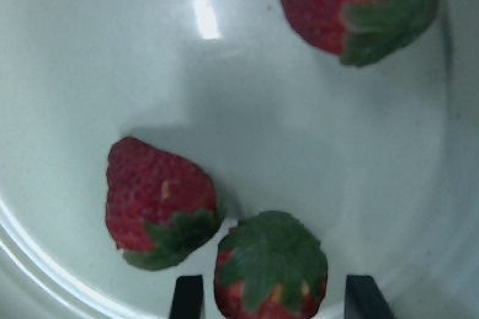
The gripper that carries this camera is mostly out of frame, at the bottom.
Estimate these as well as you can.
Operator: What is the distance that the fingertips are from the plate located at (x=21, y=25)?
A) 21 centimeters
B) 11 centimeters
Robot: B
